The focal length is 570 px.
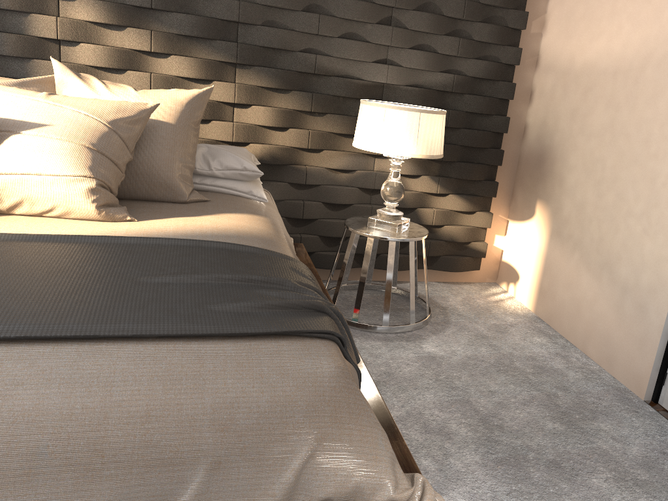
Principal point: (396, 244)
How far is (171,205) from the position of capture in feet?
7.50

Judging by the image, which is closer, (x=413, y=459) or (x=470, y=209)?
(x=413, y=459)

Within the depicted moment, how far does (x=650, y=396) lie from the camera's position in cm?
255

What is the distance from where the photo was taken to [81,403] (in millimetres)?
1088

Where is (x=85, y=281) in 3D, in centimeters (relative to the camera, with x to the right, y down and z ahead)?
(-78, 9, 143)

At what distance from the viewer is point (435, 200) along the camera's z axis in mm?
3519

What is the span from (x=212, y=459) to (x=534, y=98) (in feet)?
9.79

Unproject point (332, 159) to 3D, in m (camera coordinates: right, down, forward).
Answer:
(-0.36, -0.48, 3.21)

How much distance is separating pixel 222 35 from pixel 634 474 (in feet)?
8.75

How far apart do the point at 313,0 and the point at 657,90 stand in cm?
174

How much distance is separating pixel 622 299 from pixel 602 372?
0.37 meters

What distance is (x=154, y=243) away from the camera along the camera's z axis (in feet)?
5.74

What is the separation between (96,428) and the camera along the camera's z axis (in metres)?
1.07

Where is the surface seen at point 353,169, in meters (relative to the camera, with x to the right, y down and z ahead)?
(-0.25, -0.43, 3.27)

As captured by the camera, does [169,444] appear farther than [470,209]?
No

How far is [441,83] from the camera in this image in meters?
3.28

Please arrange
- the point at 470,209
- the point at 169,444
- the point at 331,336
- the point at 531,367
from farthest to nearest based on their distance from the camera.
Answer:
the point at 470,209, the point at 531,367, the point at 331,336, the point at 169,444

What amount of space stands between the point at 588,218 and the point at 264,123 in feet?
5.80

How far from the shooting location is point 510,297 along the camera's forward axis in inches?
143

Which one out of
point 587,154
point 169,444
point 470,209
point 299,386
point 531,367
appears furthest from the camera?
point 470,209

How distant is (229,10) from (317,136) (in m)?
0.75

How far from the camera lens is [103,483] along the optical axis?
105cm

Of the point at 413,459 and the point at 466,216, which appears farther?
the point at 466,216
